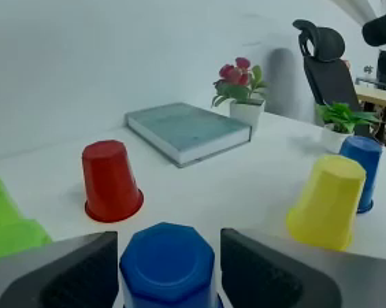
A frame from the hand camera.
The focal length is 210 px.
Prompt: Please determine whether the surface at column 173, row 14 is closer to the camera than the upside-down blue cup at column 168, row 290. Write 1 for yes and 0 for no.
Response: 0

Prompt: When you look at this picture and think about how far things are from the camera, which would you say is nearer, the surface at column 14, row 30 or the surface at column 168, row 240?
Response: The surface at column 168, row 240.

Prompt: is the camera less than 31 cm away from the surface at column 340, row 48
Write 1 for yes and 0 for no.
Response: 0

Prompt: Work out which of the surface at column 151, row 296 and the surface at column 353, row 89 is closer to the camera.
Response: The surface at column 151, row 296.

Prompt: distance from camera to the surface at column 186, row 138?
Response: ~34.2 cm.

